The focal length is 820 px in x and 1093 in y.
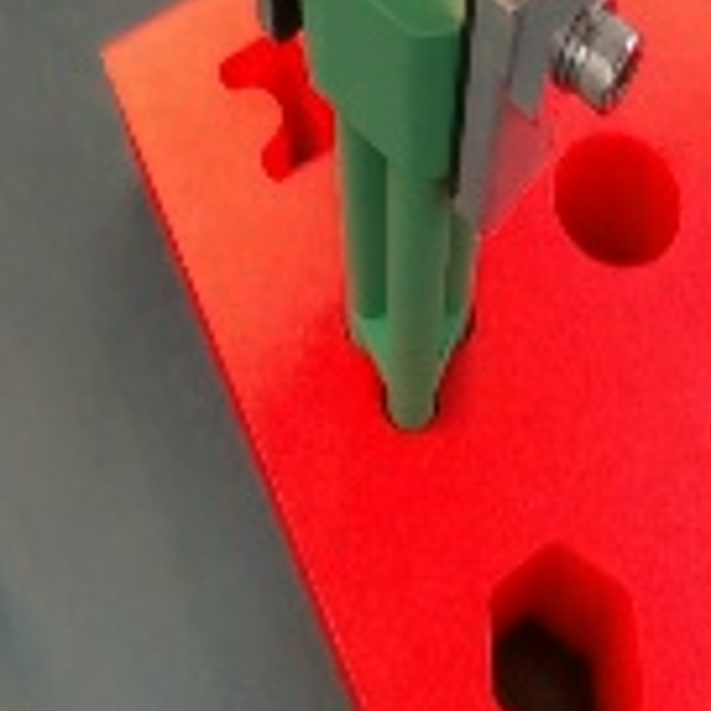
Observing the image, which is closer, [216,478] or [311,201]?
[311,201]

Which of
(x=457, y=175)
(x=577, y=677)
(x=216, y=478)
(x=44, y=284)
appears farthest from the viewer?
(x=44, y=284)

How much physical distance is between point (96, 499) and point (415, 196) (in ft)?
0.50

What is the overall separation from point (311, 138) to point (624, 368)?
4.71 inches

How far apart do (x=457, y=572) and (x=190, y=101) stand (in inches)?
5.18

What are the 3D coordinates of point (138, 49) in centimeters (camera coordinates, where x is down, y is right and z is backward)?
(-7.3, -6.9, -25.3)

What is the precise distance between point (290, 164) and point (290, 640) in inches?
4.20

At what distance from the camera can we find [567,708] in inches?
8.86

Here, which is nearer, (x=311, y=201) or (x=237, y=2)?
(x=311, y=201)

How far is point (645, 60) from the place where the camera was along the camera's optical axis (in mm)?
242

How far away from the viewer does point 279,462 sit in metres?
0.20

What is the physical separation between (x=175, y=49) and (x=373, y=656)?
15.2 cm

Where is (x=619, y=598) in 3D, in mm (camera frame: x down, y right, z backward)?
(41, 60, -191)

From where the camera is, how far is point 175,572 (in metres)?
0.25

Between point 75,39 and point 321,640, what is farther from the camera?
point 75,39

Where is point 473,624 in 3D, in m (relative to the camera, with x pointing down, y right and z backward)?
(0.044, 0.026, -0.186)

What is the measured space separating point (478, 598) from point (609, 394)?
0.05m

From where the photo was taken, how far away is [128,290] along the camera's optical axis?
11.15 inches

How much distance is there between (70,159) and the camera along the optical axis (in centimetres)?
30.6

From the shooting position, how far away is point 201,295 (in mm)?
220

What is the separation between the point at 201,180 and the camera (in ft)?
0.77

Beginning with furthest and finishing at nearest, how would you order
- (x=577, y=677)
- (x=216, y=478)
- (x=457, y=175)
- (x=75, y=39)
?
(x=75, y=39) → (x=216, y=478) → (x=577, y=677) → (x=457, y=175)

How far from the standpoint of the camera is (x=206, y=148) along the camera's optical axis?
0.24 meters
